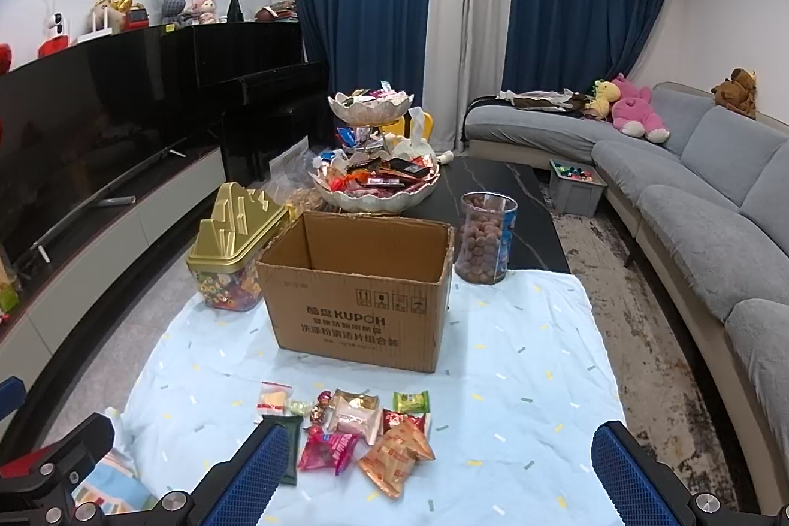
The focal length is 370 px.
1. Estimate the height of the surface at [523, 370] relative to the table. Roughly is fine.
Its height is 0mm.
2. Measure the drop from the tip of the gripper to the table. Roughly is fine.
I'd estimate 273mm.
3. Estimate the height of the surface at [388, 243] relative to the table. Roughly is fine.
It's 111mm up.
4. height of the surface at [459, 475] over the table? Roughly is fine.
Its height is 0mm.
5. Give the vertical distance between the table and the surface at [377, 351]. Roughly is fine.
Its height is 32mm.
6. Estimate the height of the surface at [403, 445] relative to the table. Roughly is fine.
Its height is 41mm.
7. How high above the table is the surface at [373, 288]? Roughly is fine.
Its height is 138mm.
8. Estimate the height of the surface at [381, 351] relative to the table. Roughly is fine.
It's 33mm up.
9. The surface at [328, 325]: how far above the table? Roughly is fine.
It's 67mm up.
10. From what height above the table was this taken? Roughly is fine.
The camera is at 385mm.
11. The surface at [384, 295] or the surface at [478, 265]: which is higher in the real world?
The surface at [384, 295] is higher.
